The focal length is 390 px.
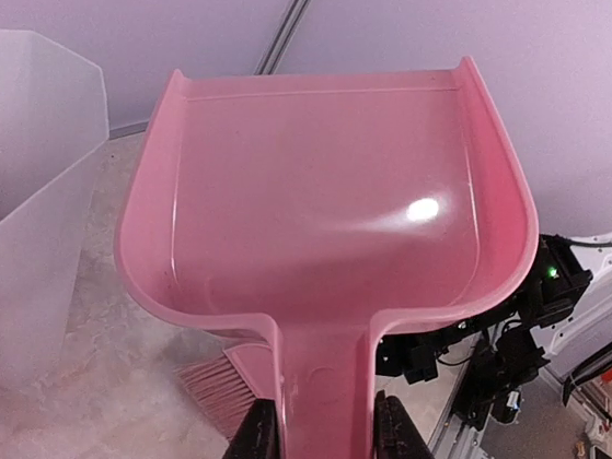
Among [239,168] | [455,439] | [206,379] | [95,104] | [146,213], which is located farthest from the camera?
[455,439]

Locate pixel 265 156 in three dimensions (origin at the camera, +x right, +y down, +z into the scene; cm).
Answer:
(-1.6, -2.9, 15.4)

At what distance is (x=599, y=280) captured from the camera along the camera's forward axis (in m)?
0.33

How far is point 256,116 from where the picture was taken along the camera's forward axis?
0.16 m

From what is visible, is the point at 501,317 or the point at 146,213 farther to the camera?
the point at 501,317

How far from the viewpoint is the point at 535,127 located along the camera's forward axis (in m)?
0.60

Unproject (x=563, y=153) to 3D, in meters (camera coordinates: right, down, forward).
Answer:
(0.466, -0.137, 0.585)

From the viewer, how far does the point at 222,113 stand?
6.50 inches

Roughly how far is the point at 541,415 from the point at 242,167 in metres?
0.78

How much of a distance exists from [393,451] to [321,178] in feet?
0.34

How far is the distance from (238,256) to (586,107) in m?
0.68

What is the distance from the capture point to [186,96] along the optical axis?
6.70 inches

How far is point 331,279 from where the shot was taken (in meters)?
0.14

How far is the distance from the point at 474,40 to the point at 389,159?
618 mm

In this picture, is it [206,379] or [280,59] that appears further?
[280,59]

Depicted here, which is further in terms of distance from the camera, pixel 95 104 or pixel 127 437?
pixel 127 437

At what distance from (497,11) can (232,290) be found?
27.27 inches

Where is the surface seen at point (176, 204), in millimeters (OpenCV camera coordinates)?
(-52, -10, 151)

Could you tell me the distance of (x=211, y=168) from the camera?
15.5 centimetres

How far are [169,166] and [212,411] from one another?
0.34 m

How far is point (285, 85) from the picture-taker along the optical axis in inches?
6.53

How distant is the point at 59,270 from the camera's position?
230 millimetres

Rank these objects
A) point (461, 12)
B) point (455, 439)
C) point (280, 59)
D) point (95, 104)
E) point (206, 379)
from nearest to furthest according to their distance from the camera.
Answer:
point (95, 104) < point (206, 379) < point (455, 439) < point (461, 12) < point (280, 59)
